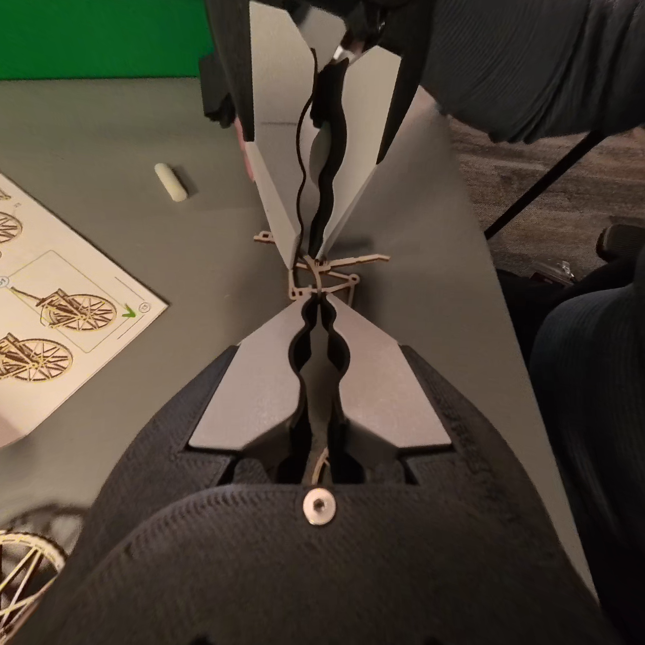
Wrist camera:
What is the distance between the camera and the surface at [211, 83]?
a: 25.3 centimetres
b: 50.5 centimetres
c: 100.6 centimetres
d: 12.7 centimetres
=> d
The grey table at [174, 146]: how much farther than the surface at [273, 464]?
a: 13.0 centimetres
b: 6.8 centimetres
=> a
Find how much deeper the white peg at [170, 181] is than the surface at [396, 108] in this image.
a: 2.8 centimetres
b: 1.4 centimetres
c: 0.7 centimetres
d: 5.5 centimetres
=> d
So how far away from us is the open instruction booklet at [70, 296] in this picture?
a: 70.8 centimetres
b: 15.4 centimetres
c: 25.6 centimetres
d: 42.6 centimetres
=> b
Of the two, the surface at [631, 196] and the thin curved wooden strip at [318, 279], which is closest to the camera?
a: the surface at [631, 196]
b: the thin curved wooden strip at [318, 279]
=> b
Which one is closer up, the surface at [94, 176] or the surface at [322, 220]?
a: the surface at [322, 220]
b: the surface at [94, 176]
=> a
Which of the green box at [104, 35] or the surface at [295, 559] is the shorter distance from the camera?
a: the surface at [295, 559]
b: the green box at [104, 35]
=> a
Estimate the true distance between the white peg at [170, 181] and the thin curved wooden strip at [318, 279].
a: 8.1 centimetres
b: 18.5 centimetres
c: 12.2 centimetres
=> c
